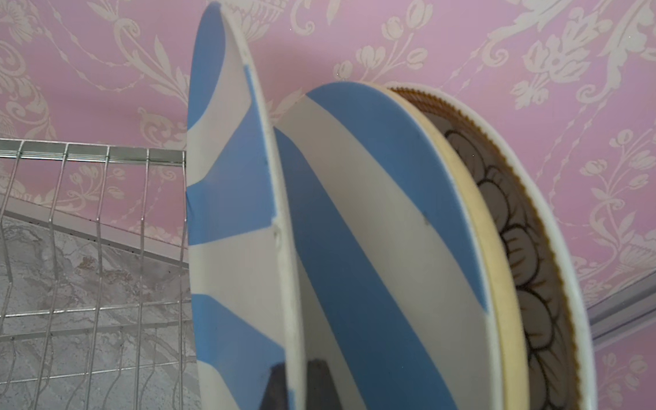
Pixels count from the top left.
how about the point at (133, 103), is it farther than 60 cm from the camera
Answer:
No.
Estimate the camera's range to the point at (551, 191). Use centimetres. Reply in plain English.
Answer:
Estimated at 46.9 cm.
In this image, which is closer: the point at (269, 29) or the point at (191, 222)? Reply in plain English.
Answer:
The point at (191, 222), it seems.
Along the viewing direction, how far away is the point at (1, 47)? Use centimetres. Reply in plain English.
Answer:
Around 37.0 cm.
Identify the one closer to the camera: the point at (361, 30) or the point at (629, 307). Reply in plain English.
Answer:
The point at (361, 30), I think.
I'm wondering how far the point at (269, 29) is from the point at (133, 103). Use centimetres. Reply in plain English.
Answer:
Just about 18.3 cm.
